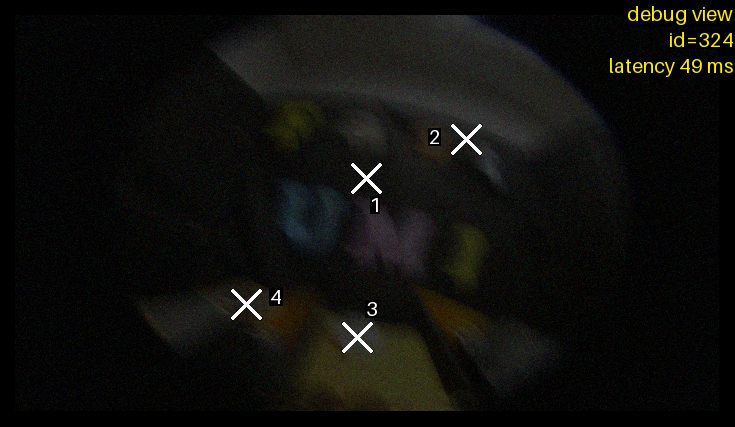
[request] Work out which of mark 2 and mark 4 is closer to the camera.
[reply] mark 4
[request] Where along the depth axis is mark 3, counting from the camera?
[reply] Mark 3 sits about 46.3 centimetres away.
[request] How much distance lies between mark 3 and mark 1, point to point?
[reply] Roughly 79.0 centimetres in a straight line.
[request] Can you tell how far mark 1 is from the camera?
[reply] About 88.4 centimetres from the camera.
